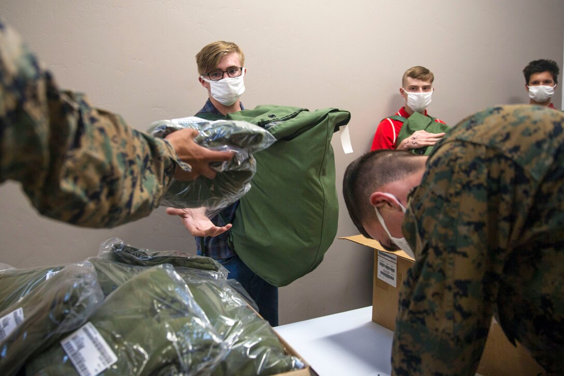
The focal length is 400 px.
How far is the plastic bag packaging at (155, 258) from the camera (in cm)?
94.5
